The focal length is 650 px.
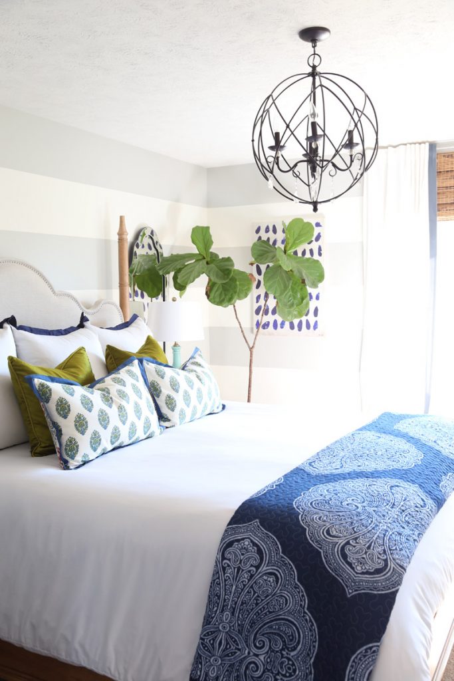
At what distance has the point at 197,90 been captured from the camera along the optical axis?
3.50m

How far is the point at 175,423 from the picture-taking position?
10.1 feet

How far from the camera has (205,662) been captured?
181cm

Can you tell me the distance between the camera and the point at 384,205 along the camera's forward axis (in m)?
4.89

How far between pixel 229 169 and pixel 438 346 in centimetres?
227

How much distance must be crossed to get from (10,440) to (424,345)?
10.4 feet

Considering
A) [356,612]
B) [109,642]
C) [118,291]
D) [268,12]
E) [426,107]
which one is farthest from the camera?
[118,291]

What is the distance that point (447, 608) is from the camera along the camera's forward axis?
79.6 inches

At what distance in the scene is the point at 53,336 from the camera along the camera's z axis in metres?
3.23

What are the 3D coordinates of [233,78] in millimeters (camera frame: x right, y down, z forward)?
(34, -1333, 3311)

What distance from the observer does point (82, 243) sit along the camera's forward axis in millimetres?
4297

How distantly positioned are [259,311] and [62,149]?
2.12 metres

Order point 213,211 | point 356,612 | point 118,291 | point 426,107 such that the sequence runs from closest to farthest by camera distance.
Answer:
point 356,612
point 426,107
point 118,291
point 213,211

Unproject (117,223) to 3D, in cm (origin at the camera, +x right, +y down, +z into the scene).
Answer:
(-78, -83, 461)

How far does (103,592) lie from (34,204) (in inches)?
103

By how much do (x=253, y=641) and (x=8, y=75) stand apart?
9.29 ft

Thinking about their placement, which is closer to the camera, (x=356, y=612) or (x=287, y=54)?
(x=356, y=612)

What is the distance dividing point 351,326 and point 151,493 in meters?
3.27

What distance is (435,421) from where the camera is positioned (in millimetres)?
3068

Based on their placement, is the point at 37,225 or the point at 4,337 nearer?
the point at 4,337

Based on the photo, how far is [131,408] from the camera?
107 inches

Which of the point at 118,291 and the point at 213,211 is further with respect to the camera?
the point at 213,211

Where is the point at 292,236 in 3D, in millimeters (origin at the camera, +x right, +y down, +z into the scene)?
(479, -764, 4773)
